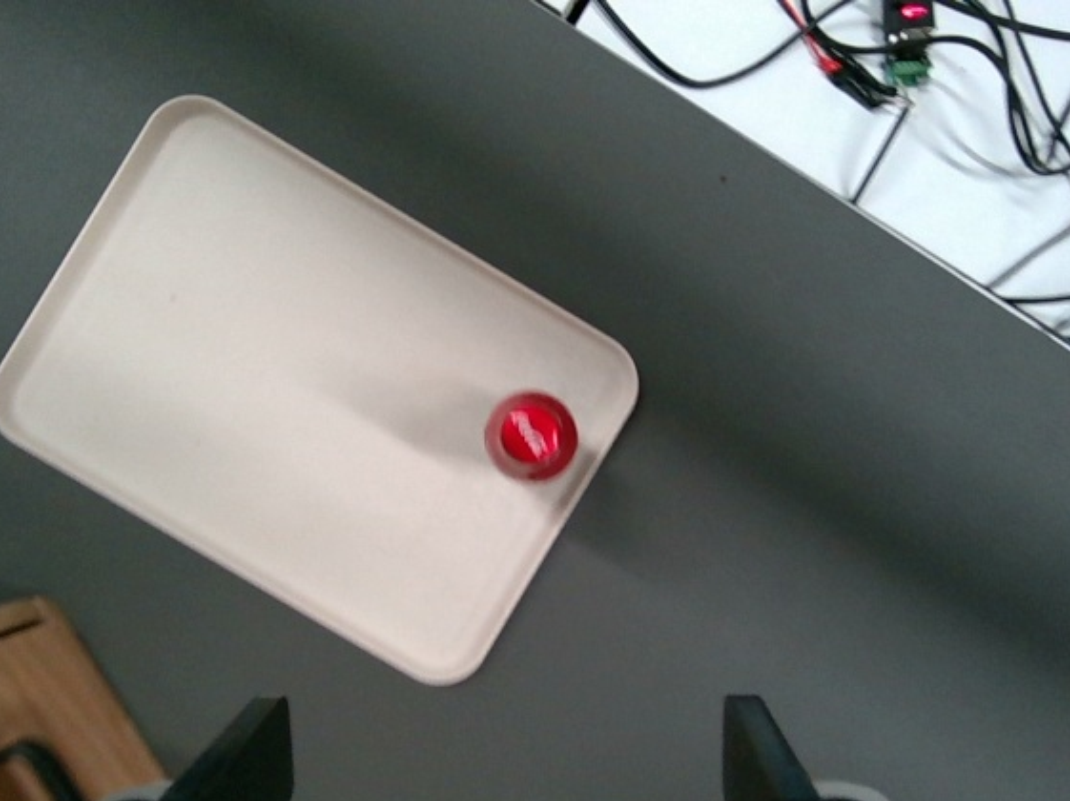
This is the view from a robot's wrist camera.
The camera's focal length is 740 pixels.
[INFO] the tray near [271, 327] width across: 27 cm.
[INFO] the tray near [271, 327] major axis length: 39 cm.
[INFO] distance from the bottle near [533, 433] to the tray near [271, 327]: 24 cm.
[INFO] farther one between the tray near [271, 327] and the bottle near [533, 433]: The tray.
